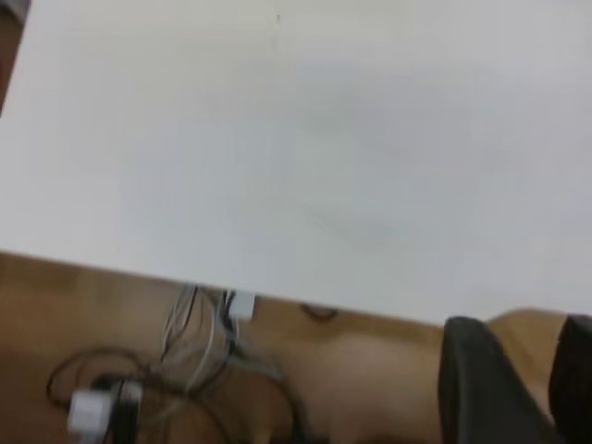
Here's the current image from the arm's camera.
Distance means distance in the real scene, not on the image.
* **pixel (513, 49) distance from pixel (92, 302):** 95.9 centimeters
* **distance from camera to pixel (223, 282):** 44.7 centimeters
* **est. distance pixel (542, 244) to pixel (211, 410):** 81.8 centimeters
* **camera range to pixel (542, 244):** 44.5 centimeters
